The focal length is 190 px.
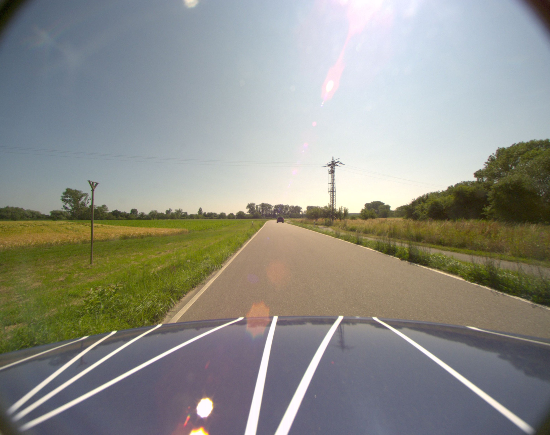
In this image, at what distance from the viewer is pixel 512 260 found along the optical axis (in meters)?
7.17

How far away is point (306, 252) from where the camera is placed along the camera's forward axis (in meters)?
8.89

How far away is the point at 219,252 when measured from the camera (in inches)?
319

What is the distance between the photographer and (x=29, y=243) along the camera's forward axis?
1362 centimetres

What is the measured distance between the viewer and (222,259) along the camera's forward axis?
23.4ft

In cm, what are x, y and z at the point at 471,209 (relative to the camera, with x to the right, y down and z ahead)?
(3816, -207, 3764)

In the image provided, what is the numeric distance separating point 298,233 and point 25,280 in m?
16.2

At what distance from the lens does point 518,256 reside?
7090mm

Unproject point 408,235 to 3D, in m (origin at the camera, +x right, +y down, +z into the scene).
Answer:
(8.95, 1.08, 13.06)

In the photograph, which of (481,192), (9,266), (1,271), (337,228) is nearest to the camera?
(1,271)

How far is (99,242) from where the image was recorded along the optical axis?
1656 cm

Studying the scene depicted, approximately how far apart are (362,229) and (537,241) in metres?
12.1

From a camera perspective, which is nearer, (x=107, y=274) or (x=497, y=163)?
(x=107, y=274)

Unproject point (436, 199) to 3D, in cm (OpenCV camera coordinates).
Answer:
(3724, -454, 4477)

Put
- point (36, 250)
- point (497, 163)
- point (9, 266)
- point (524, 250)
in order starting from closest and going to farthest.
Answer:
point (524, 250), point (9, 266), point (36, 250), point (497, 163)

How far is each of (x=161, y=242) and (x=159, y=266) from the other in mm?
9513

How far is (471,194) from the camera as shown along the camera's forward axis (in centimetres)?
3850

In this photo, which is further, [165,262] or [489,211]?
[489,211]

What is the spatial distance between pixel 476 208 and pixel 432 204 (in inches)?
324

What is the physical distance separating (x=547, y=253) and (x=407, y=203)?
5726 centimetres

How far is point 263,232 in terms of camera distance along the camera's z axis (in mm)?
20686

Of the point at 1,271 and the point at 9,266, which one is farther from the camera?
the point at 9,266

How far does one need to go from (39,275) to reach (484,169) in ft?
227
